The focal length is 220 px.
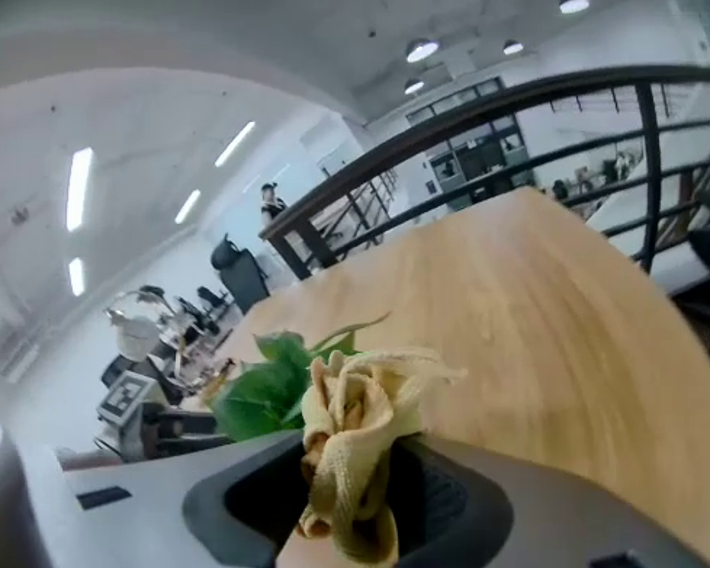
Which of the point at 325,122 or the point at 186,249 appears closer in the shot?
the point at 325,122

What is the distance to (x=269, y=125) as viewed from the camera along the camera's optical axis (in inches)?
161.64

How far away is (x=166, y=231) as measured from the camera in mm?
4835

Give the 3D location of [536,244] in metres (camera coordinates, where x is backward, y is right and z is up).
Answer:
(-0.327, 0.316, 0.080)

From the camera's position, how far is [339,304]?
0.534 m

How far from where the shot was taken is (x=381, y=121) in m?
5.813

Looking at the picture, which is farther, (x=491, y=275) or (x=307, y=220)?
(x=307, y=220)

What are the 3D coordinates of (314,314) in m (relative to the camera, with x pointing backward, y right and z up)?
(-0.565, -0.107, -0.079)

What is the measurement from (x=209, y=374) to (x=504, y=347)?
753mm

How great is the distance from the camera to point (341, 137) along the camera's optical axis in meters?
4.337

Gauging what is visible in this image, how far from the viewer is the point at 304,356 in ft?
0.674

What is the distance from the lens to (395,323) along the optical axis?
1.188ft

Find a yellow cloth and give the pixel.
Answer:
[353,426]

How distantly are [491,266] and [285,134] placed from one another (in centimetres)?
533.2

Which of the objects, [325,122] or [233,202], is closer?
[325,122]

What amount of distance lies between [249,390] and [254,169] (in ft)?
18.767

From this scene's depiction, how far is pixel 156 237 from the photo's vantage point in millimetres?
4551

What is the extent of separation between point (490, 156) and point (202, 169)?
8005 millimetres
